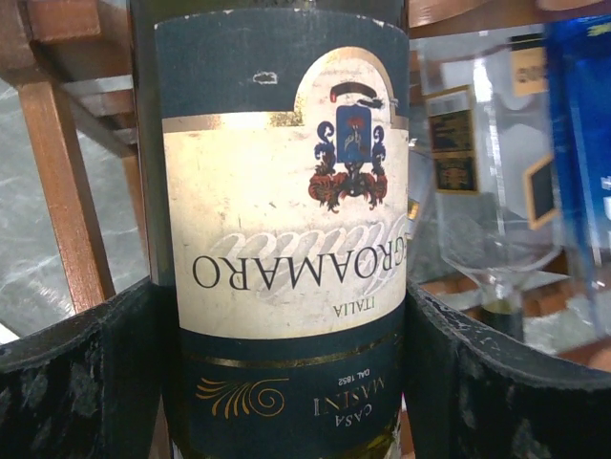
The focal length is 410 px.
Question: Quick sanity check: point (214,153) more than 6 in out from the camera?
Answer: no

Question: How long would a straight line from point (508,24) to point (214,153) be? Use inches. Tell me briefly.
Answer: From point (508,24) to point (214,153) it is 7.7 in.

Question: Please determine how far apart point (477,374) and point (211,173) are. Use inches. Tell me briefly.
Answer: In the real scene, point (477,374) and point (211,173) are separated by 2.6 in, point to point.

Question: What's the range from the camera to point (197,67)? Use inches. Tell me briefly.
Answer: The depth of point (197,67) is 3.4 in.

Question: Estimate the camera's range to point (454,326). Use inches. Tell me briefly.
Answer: The camera sees point (454,326) at a depth of 3.7 in.

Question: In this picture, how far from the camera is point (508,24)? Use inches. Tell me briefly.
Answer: In this image, the depth of point (508,24) is roughly 8.3 in.

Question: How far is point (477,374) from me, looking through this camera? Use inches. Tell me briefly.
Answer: Point (477,374) has a depth from the camera of 2.9 in.

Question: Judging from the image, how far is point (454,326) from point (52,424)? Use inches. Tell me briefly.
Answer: distance from point (454,326) to point (52,424) is roughly 3.3 in

